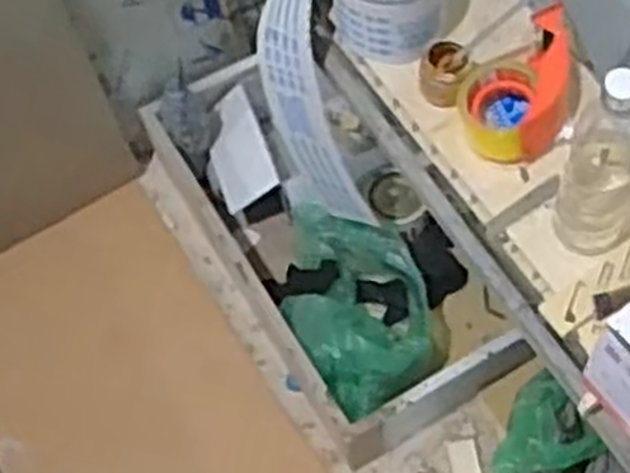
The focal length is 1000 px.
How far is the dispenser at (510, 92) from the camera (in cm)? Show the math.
Opposite edges: (470, 149), (572, 48)
Real size ≈ 15.5 cm
Apparent size = √((572 - 470)² + (149 - 48)²) = 144 px
Depth = focal length · real size / apparent size = 1000 · 15.5 / 144 = 107.6 cm
